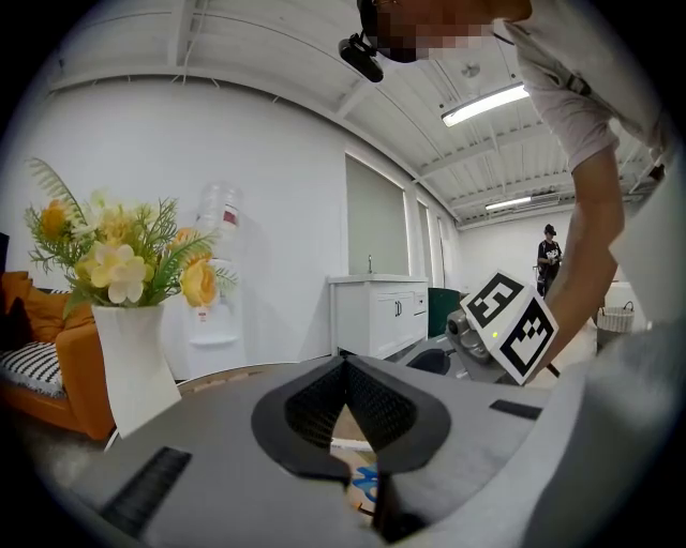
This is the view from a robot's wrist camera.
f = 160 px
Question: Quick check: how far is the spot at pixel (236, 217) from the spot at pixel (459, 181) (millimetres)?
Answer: approximately 4157mm

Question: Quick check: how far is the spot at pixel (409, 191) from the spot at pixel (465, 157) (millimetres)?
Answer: approximately 1178mm

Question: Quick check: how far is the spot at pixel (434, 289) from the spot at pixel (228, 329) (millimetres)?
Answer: approximately 2006mm

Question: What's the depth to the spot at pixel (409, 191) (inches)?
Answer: approximately 110.8in

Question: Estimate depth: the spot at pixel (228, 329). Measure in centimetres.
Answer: approximately 71.6cm

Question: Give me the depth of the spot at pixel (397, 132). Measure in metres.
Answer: approximately 1.888m

